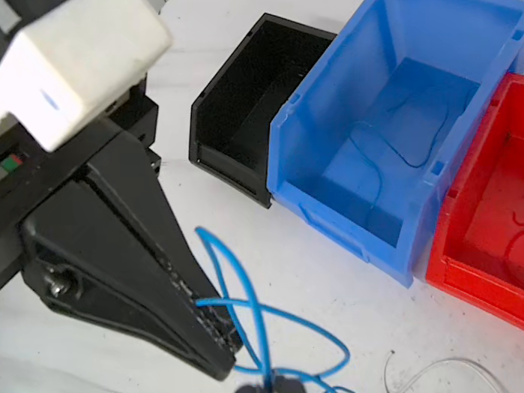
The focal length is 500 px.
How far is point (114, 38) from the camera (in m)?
0.114
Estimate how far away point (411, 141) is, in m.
0.526
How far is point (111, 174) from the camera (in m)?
0.160
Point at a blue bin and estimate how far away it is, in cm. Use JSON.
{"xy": [371, 130], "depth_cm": 54.8}
